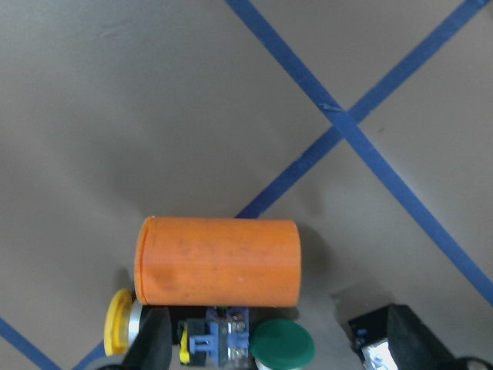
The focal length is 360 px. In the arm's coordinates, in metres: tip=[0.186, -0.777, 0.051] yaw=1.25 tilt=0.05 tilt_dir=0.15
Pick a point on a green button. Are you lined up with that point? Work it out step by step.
Green button: at (281, 344)
Going straight down, the gripper lands at: (273, 297)
Offset right in the image ≈ 0.007 m
Offset up in the image ≈ -0.039 m
Image right, in the arm's axes = (cos(yaw), sin(yaw)) = (cos(1.25), sin(1.25)) = (0.315, 0.949)
Image up, in the arm's axes = (-sin(yaw), cos(yaw)) = (-0.949, 0.315)
Move = offset right · image right + offset up · image up = 0.007 · (0.315, 0.949) + (-0.039) · (-0.949, 0.315) = (0.039, -0.006) m
Target = tip + move = (0.186, -0.777) + (0.039, -0.006) = (0.225, -0.783) m
Distance to move = √(0.039² + (-0.006)²) = 0.039 m
Lined up (within 0.02 m)? 0.039 ≥ 0.02, so no
